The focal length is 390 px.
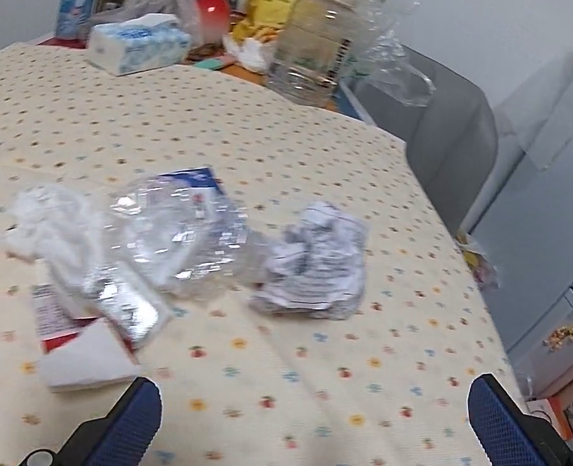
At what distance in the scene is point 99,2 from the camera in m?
0.66

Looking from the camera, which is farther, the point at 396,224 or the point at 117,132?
the point at 396,224

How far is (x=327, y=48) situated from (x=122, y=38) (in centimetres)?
30.5

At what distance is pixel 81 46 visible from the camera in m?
0.56

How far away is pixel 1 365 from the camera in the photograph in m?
0.15

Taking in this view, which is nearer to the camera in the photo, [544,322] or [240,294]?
[240,294]

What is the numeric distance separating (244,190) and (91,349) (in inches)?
8.52

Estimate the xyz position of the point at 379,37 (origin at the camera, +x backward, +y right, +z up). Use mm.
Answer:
(-606, 157, 348)

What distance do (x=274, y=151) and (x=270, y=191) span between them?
0.302ft

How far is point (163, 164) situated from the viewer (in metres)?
0.33

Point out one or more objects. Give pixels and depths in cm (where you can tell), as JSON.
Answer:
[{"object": "folded white napkin", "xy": [87, 366], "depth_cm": 14.6}, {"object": "clear plastic wrapper", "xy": [178, 231]}, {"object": "tissue pack", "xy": [137, 42], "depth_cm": 45.6}, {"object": "crumpled printed paper ball", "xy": [316, 265], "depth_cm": 21.4}, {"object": "silver sachet", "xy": [128, 306], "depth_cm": 18.9}, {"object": "crumpled white tissue", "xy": [46, 221], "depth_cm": 19.1}]

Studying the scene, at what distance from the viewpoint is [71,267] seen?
0.601 ft

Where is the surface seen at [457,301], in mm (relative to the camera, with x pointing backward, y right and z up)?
(-327, 158, -61)

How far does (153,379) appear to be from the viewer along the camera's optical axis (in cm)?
17.7

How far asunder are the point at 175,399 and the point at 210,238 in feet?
0.30

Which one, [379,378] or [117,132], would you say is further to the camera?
[117,132]

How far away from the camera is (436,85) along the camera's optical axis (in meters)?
1.00

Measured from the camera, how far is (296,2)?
0.55 meters
